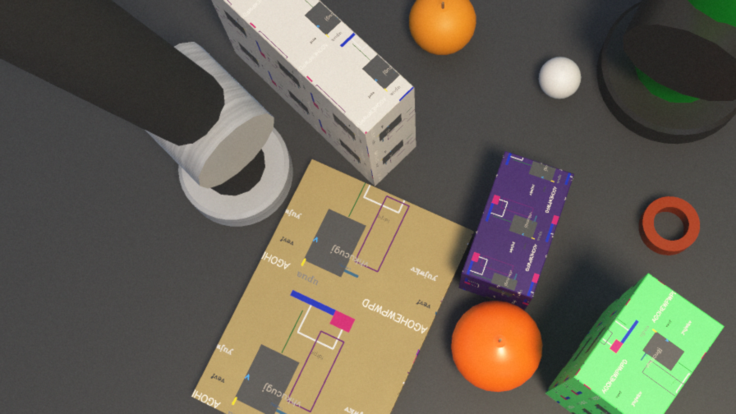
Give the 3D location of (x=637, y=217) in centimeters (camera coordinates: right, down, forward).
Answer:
(25.3, 1.0, 93.2)

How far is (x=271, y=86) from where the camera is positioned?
981 mm

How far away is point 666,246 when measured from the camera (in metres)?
0.904

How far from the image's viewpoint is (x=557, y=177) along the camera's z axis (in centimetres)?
86.7

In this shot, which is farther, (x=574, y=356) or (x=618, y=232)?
(x=618, y=232)

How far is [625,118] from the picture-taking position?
0.935m

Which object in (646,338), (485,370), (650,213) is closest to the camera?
(646,338)

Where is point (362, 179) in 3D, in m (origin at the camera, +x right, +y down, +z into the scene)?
(-0.005, -0.027, 0.956)

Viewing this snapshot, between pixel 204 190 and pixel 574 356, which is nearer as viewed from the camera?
pixel 574 356

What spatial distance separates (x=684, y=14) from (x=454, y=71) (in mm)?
268

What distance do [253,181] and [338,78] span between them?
15.3 cm

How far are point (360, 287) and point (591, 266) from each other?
216 mm

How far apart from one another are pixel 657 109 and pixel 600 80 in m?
0.064

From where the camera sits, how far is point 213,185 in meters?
0.803

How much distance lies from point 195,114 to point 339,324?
27.8 centimetres

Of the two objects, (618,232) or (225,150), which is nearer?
(225,150)

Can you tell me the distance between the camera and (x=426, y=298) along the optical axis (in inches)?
35.78

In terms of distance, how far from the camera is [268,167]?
0.928 meters

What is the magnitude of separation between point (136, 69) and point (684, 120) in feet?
1.751

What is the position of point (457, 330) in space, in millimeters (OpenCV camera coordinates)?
(78, 108, 862)

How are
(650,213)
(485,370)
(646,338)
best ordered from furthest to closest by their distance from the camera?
(650,213) → (485,370) → (646,338)

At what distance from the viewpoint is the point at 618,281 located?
91.8 cm

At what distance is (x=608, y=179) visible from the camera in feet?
3.092
